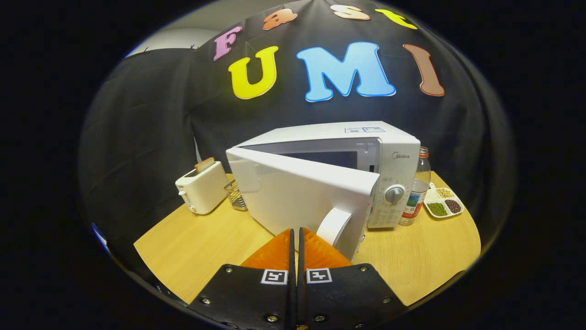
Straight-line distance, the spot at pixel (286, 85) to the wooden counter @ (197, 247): 0.758 m.
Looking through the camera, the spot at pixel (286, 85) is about 0.536 m away.
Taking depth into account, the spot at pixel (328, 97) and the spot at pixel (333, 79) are 0.088 m apart.
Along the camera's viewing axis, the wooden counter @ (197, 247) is 0.320 m out.
